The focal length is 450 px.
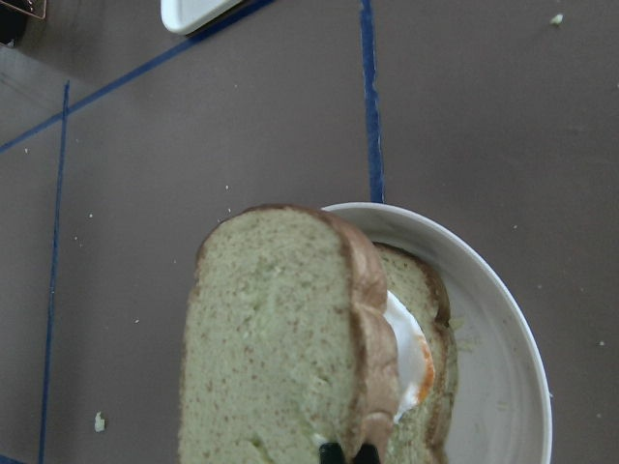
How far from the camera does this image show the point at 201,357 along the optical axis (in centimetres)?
15.5

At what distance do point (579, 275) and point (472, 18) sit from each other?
15.3cm

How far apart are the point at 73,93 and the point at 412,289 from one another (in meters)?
0.487

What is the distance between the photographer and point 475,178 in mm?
242

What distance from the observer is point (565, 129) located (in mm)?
220

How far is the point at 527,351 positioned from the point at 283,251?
5.08 inches

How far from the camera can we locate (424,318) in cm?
22.6

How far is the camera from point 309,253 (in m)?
0.140

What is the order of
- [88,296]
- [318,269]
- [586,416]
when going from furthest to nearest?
[88,296], [586,416], [318,269]

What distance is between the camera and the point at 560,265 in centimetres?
21.4

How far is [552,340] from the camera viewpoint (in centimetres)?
21.2

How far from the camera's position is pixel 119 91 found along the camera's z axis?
46.9 centimetres

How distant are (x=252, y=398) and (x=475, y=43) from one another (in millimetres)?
224

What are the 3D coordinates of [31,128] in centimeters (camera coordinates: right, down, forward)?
(-36.6, -13.5, 58.5)

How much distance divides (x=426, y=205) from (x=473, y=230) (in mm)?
31

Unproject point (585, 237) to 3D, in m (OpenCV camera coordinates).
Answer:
(0.129, 0.003, 0.209)

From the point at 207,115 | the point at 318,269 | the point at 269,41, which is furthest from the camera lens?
the point at 207,115

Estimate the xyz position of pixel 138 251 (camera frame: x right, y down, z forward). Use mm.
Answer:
(-158, 20, 412)

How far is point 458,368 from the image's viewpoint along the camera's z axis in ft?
0.749

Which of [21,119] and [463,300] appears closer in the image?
[463,300]

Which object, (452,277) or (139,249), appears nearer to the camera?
(452,277)

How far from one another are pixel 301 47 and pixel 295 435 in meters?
0.279

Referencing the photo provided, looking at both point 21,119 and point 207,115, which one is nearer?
point 207,115
